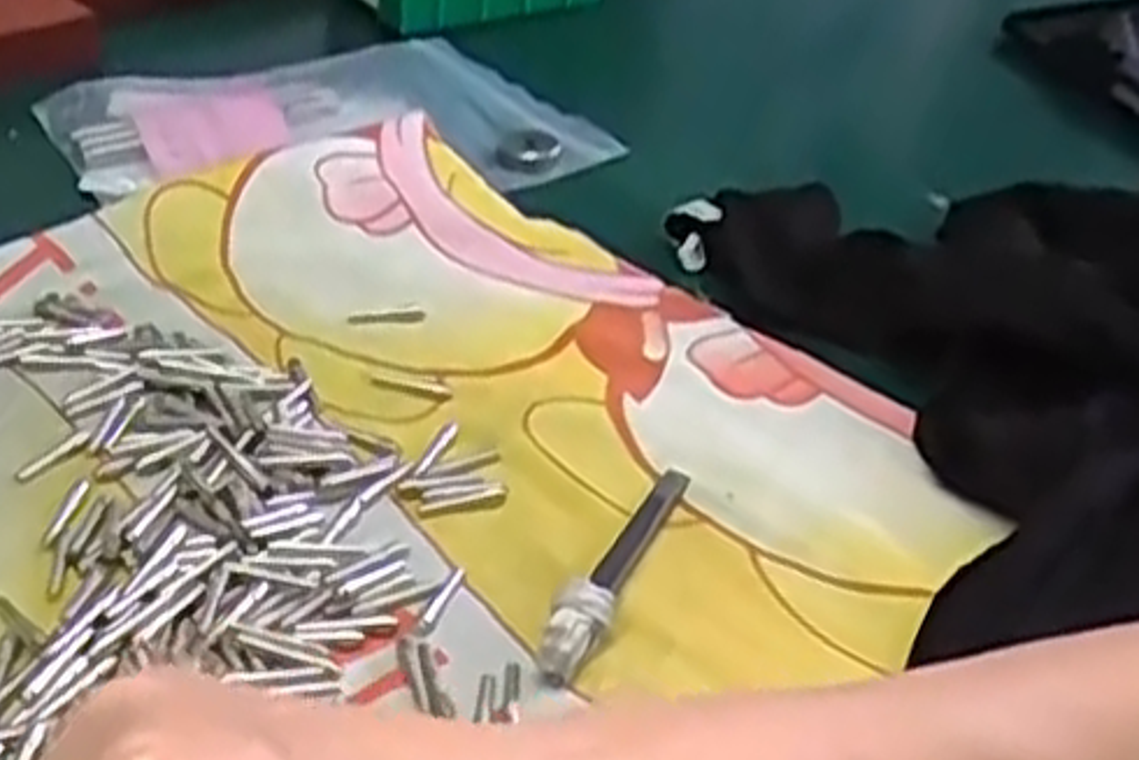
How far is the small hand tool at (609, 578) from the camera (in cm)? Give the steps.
Edge pixels: (668, 469), (549, 687)
Actual size across the line of sight ~ 7.4 cm
Size in pixels = sqrt((668 - 549)**2 + (687 - 469)**2) = 248 px
Focal length ~ 1420 px
Depth = focal length * actual size / size in pixels = 1420 * 7.4 / 248 = 42.4 cm
